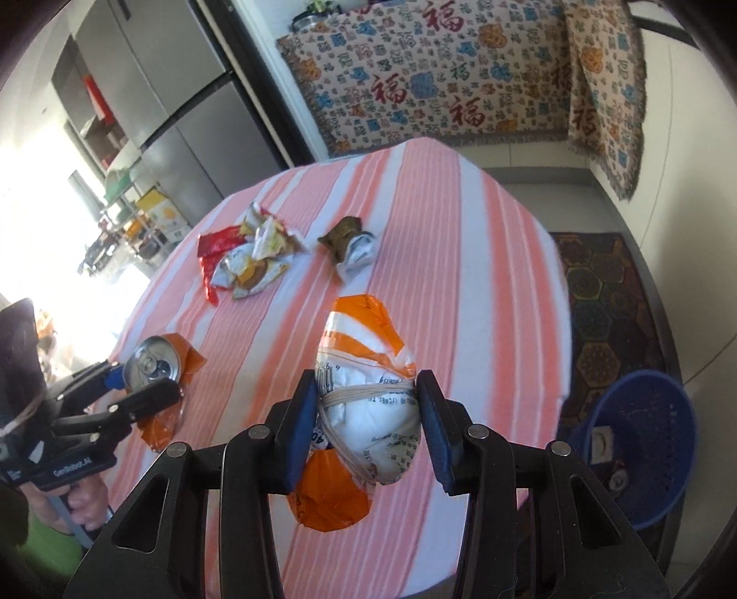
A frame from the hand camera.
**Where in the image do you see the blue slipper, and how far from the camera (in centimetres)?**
I don't see the blue slipper anywhere in the frame.

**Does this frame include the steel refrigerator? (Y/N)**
Y

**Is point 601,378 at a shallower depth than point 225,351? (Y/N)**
N

